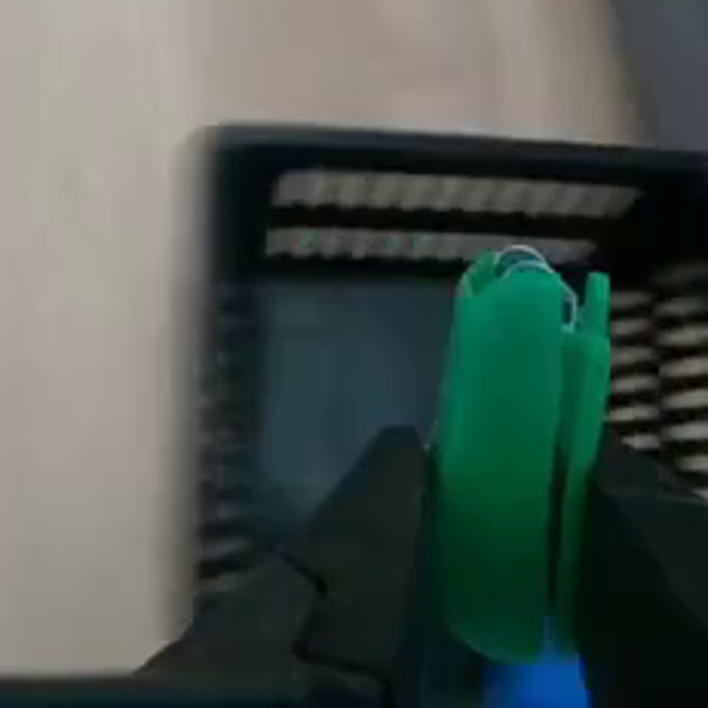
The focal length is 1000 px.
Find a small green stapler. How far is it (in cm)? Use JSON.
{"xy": [513, 421], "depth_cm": 9.0}
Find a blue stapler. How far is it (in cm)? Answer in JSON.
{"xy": [544, 685], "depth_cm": 20.7}
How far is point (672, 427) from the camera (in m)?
0.220
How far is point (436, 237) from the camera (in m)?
0.229
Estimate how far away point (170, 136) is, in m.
0.239
